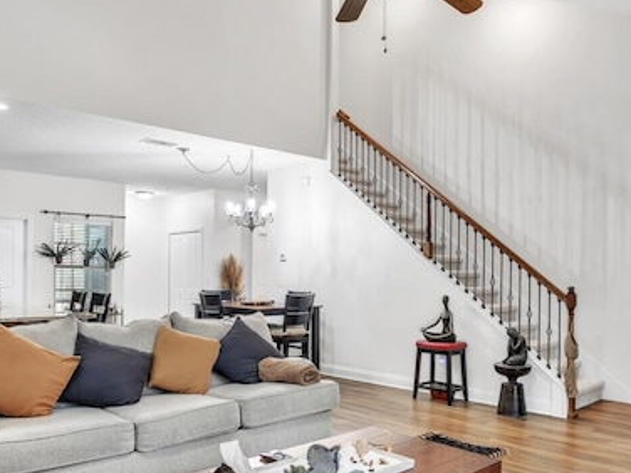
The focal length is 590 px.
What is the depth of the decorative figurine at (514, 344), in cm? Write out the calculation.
Endpoints: (515, 328), (511, 366)
Real size ≈ 36.0 cm
Size in the image = √((515 − 511)² + (366 − 328)²) = 38 px
Distance from the camera = focal length × real size ÷ size in the image = 590 × 36.0 ÷ 38 = 558.9 cm
